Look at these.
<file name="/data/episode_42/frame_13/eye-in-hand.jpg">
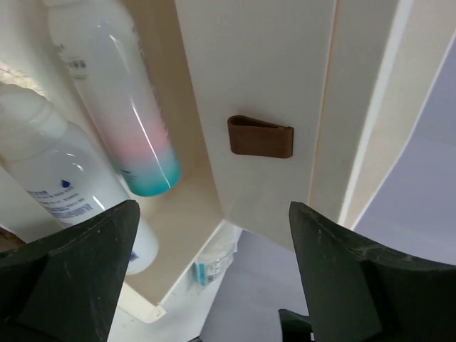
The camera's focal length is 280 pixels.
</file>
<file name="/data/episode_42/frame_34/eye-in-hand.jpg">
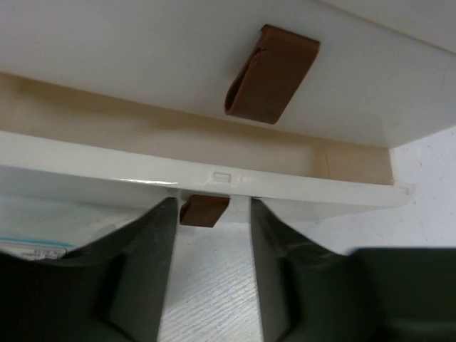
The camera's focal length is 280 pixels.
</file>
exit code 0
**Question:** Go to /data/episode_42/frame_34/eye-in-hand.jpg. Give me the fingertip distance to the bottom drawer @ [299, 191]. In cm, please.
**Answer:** It measures 5cm.

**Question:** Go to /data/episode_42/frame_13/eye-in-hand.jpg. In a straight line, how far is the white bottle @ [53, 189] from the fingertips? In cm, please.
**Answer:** I'd put it at 8cm.

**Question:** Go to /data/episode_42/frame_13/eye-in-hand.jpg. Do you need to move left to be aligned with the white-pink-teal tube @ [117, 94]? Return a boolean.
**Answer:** True

